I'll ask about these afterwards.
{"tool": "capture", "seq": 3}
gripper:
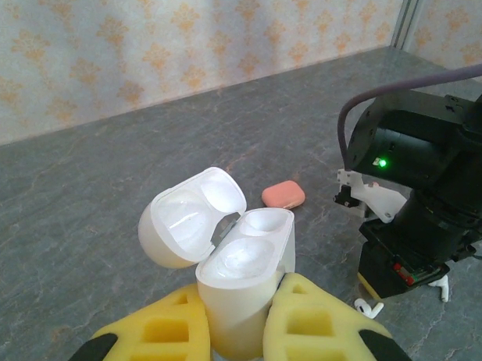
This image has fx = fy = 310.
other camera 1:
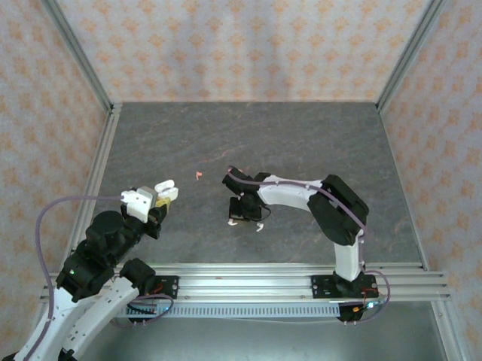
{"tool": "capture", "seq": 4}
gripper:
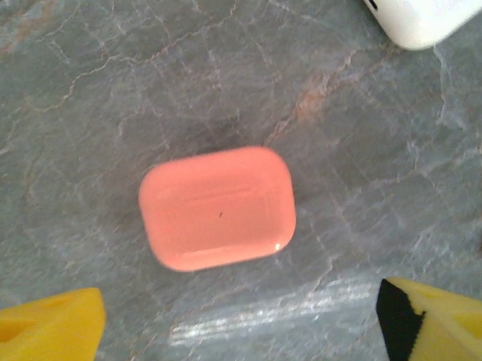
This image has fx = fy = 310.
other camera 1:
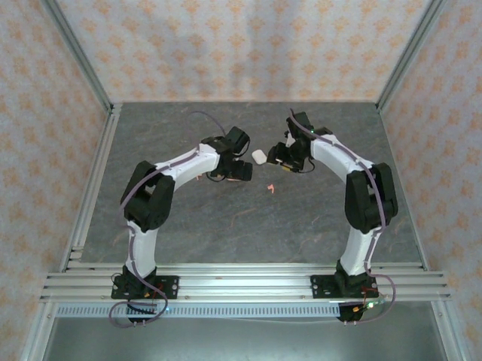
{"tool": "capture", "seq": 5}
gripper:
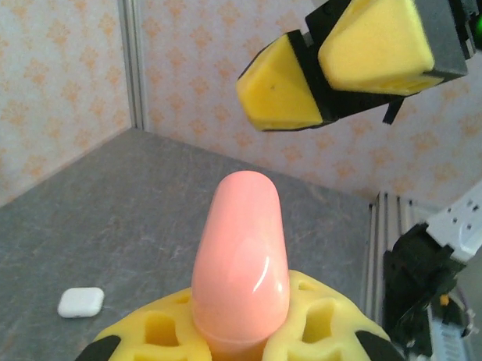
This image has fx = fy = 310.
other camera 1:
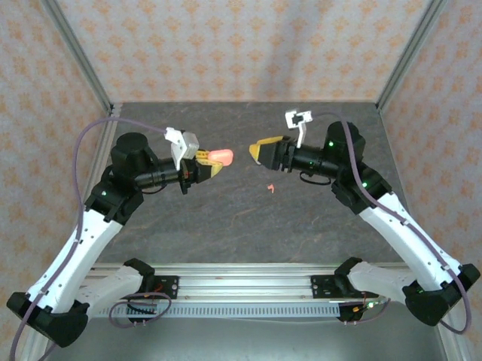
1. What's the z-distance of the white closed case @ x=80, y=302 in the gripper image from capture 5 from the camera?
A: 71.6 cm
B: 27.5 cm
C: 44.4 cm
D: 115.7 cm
C
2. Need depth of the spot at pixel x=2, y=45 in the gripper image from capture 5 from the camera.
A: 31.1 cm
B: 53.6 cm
B
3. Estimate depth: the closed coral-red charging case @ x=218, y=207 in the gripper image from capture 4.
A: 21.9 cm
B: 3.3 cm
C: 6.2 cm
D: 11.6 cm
D
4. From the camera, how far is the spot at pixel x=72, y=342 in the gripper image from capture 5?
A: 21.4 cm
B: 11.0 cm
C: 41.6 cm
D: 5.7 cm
C
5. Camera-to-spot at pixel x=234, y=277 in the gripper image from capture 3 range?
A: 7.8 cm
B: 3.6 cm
A
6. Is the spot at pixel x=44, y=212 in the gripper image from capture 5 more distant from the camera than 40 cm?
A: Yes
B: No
A
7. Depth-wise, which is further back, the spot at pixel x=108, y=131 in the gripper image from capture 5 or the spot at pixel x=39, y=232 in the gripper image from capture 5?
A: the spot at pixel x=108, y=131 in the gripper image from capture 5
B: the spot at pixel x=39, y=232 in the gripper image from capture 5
A
